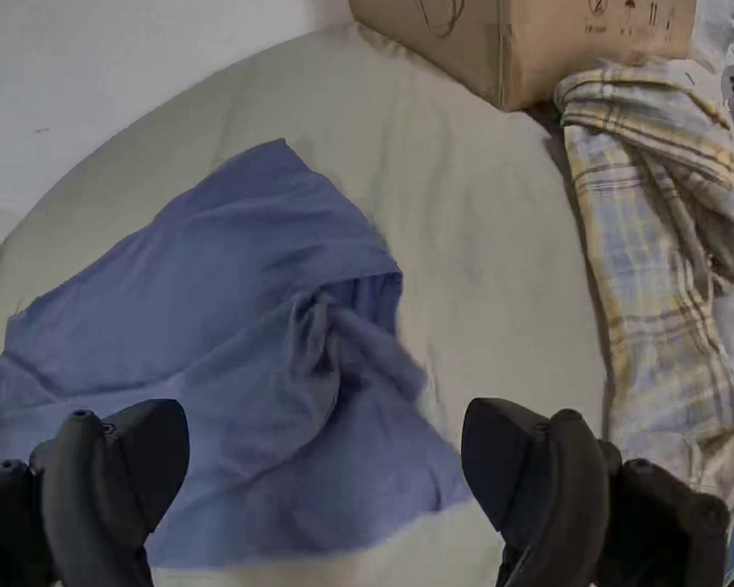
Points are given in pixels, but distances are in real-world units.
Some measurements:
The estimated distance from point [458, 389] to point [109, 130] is 98.9 cm.
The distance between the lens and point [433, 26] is 33.6 cm.
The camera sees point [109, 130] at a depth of 56.1 cm.
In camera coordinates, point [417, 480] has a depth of 16.6 cm.
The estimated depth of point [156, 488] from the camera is 6.3 cm.
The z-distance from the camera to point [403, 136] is 30.9 cm.
